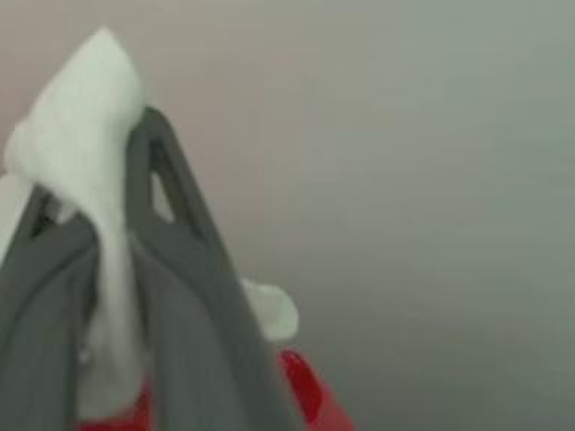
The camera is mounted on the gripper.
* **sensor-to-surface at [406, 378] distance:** 0.451 metres
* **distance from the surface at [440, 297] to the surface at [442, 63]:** 0.143 metres
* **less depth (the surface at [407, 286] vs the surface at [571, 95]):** the surface at [571, 95]
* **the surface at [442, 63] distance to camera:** 0.300 metres
